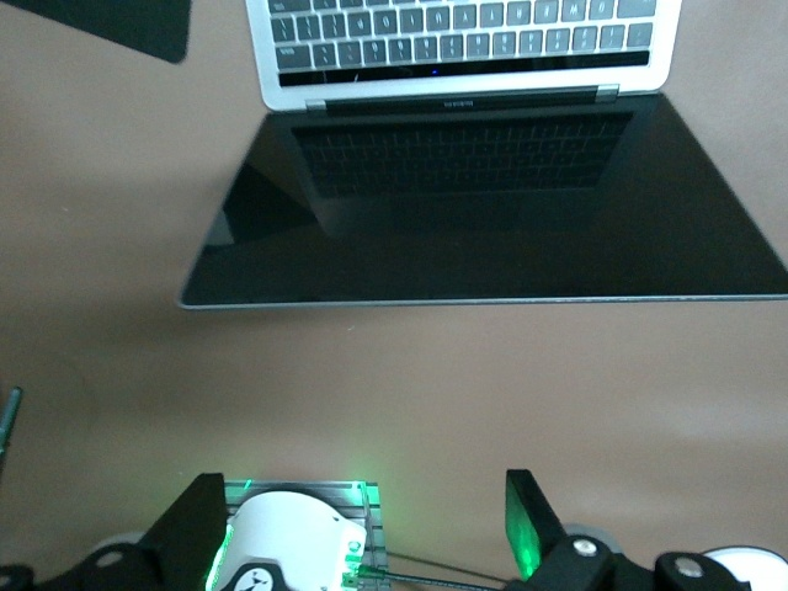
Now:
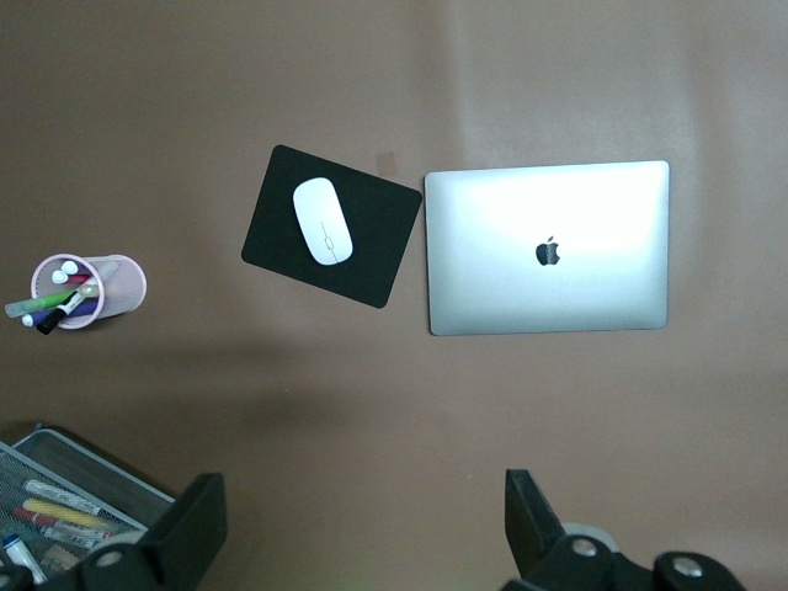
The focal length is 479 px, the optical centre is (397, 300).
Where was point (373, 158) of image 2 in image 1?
out of view
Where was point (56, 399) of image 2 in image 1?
out of view
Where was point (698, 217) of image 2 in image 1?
out of view
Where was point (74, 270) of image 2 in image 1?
out of view
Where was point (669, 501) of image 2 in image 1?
[628, 357]
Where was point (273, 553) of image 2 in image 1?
[114, 420]
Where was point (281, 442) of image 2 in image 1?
[81, 285]
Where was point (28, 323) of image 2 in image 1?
out of view
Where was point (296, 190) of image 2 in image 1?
out of view
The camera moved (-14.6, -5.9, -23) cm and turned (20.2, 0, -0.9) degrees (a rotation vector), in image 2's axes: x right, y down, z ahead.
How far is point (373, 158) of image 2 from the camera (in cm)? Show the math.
Same point in image 1: out of view, so can't triangulate
Depth ≈ 61.6 cm
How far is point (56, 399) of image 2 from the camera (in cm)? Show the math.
Same point in image 1: out of view, so can't triangulate
Depth ≈ 68.9 cm
